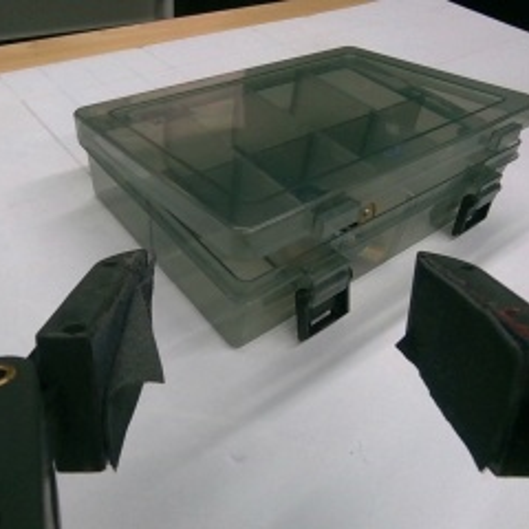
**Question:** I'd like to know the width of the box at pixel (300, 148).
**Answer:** Maybe 20.4 centimetres.

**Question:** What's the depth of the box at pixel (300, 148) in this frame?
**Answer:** Approximately 24.5 centimetres.

